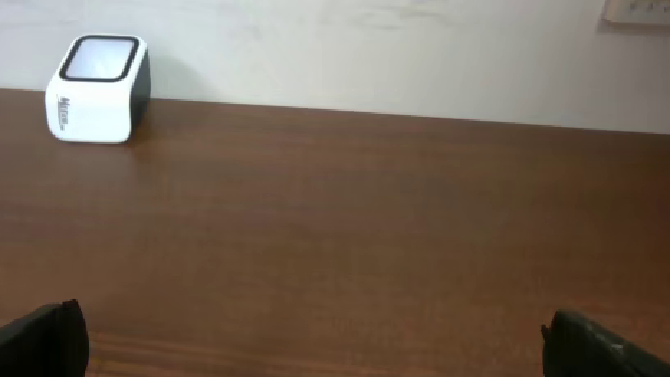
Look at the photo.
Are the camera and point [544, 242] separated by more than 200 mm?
yes
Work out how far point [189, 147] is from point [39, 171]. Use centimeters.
around 14.9 cm
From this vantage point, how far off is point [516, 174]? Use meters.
around 0.521 m
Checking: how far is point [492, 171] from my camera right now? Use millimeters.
around 522 mm
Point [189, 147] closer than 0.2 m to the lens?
no
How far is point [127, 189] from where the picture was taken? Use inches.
around 16.8 in
